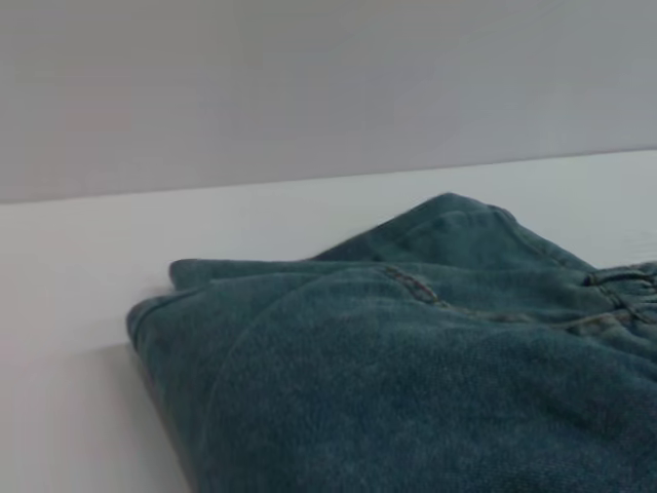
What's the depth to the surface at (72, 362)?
Approximately 0.264 metres.

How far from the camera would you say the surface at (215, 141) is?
Approximately 0.410 metres.

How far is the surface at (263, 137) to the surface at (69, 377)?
Approximately 0.221 metres.

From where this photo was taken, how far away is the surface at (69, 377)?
Approximately 0.256 metres.

